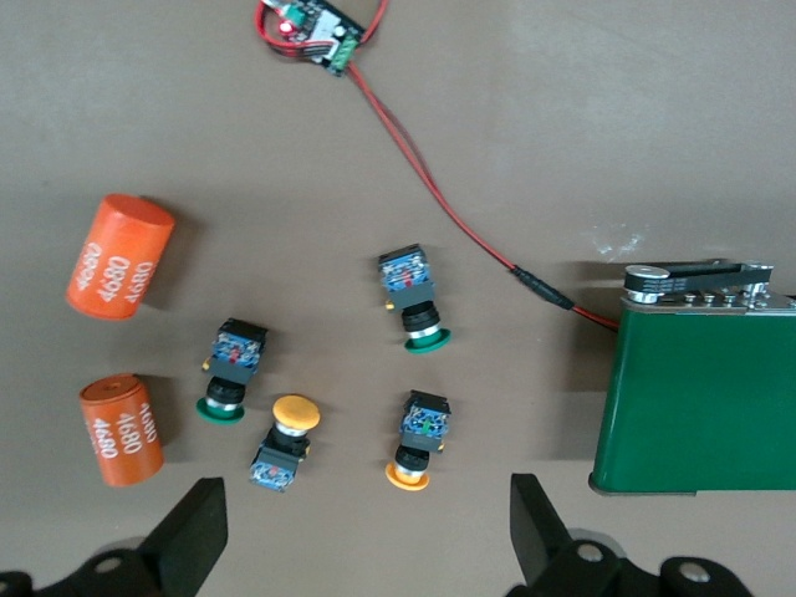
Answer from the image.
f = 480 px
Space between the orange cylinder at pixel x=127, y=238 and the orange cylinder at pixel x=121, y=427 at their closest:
6.2 cm
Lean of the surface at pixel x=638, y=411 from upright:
88 deg
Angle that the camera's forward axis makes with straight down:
19 deg
